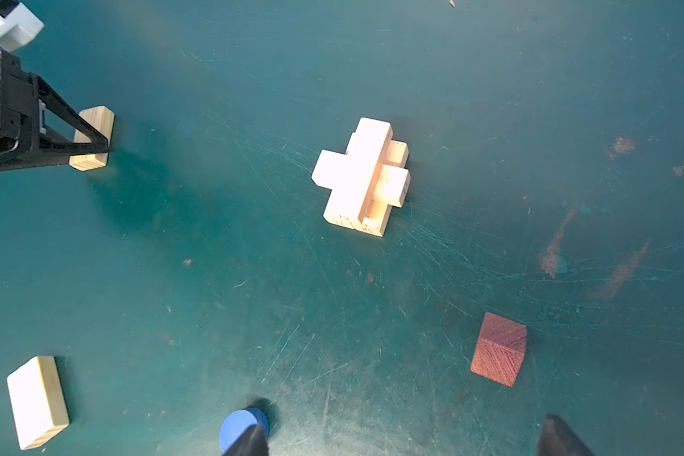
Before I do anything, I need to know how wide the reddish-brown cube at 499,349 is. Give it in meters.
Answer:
0.03 m
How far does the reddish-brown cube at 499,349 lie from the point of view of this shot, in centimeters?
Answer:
24 cm
